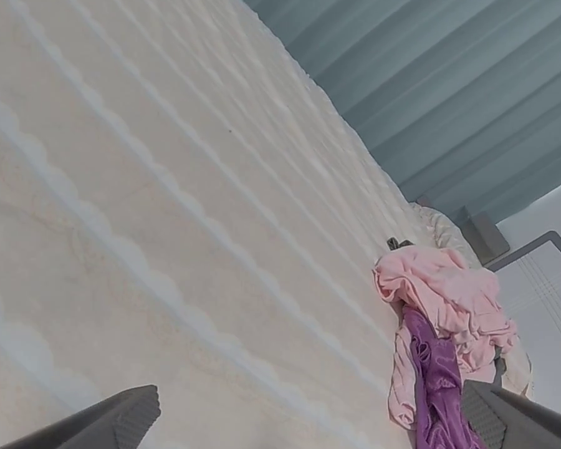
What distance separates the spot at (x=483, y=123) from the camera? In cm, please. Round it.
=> 121 centimetres
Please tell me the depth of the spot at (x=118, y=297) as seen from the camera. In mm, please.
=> 160 millimetres
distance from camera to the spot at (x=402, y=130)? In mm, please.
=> 1305 millimetres
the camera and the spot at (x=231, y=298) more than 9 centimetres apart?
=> yes
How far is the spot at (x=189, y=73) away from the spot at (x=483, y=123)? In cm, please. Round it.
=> 132 centimetres
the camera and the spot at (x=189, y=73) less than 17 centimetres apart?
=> no
